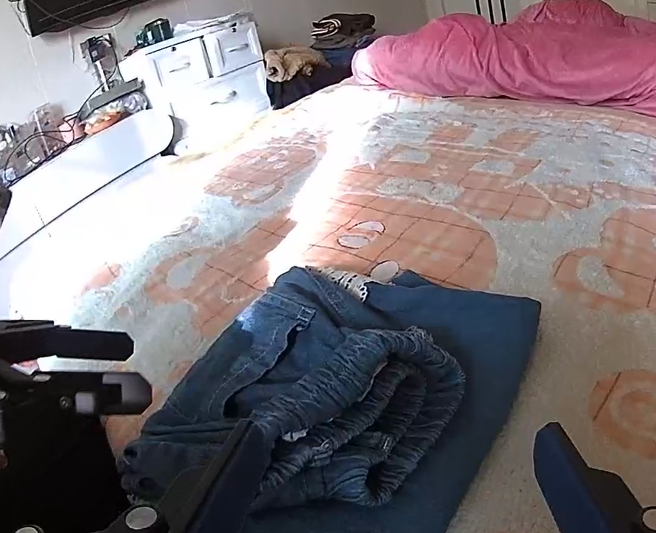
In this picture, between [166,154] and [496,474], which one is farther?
[166,154]

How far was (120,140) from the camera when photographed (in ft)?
4.669

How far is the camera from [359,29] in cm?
232.0

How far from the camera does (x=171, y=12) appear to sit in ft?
5.673

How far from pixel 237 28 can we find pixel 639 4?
6.937ft

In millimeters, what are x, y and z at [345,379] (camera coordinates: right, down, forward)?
(7, 50, 193)

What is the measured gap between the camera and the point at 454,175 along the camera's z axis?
1.644ft

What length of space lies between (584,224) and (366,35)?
7.911 feet

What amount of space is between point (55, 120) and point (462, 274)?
5.893 ft

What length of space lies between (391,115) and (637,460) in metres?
0.713

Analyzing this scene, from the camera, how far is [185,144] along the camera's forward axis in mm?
1640

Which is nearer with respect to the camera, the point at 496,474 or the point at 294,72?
the point at 496,474

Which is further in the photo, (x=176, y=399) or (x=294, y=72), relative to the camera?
(x=294, y=72)

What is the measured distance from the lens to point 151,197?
2.423ft

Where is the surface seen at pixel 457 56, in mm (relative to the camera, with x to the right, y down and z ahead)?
(252, -446, 825)

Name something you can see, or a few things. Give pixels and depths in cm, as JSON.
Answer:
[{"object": "desk", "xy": [65, 179], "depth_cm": 129.9}, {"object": "white dresser", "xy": [202, 71], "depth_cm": 163.7}]

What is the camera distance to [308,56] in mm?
1973

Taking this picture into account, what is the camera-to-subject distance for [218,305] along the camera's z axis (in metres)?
0.387
